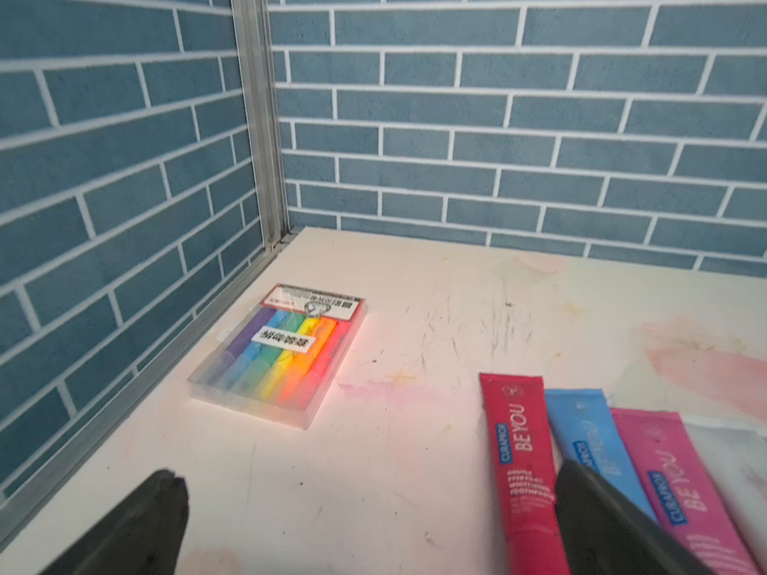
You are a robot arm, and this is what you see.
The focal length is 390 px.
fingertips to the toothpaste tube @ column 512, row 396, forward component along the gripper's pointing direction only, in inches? 5.5 in
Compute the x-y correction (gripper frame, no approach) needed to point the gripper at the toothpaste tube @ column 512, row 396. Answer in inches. 3.9 in to the right, 5.0 in down
